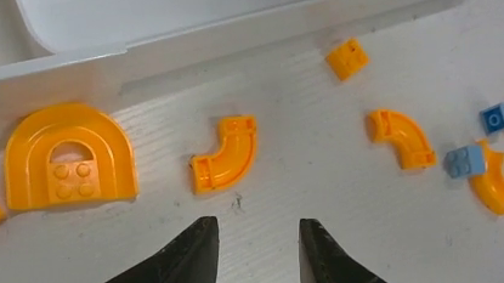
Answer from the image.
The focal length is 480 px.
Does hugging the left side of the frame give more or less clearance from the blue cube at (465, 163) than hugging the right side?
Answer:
More
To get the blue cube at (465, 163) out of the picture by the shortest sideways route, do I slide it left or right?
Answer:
Right
